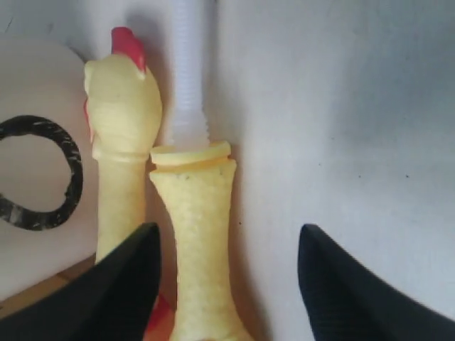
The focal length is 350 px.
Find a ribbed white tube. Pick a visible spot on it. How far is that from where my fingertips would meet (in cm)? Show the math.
Where the fingertips would meet: pixel (231, 247), depth ≈ 12.0 cm
Ribbed white tube: pixel (190, 131), depth ≈ 16.4 cm
Forward = object depth − fingertip depth = 16.4 − 12.0 = 4.4 cm
Right of the fingertips ≈ -1.9 cm
Down from the fingertips ≈ -4.3 cm
Straight-line distance = √(forward² + right² + down²) = √(4.4² + (-1.9)² + (-4.3)²) = 6.4 cm
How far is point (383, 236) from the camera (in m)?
0.140
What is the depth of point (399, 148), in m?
0.133
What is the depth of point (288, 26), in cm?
15.3
